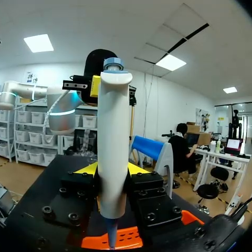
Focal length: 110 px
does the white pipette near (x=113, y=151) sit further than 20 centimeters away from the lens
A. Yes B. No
B
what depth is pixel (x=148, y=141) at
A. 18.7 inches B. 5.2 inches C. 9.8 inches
A
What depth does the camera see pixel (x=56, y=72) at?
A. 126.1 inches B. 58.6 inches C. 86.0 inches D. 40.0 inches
C
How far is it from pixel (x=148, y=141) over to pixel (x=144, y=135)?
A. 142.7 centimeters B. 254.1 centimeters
B
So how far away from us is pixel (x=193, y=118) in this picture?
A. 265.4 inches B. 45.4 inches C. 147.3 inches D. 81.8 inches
C
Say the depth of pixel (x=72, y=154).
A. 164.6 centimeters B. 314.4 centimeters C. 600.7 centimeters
A
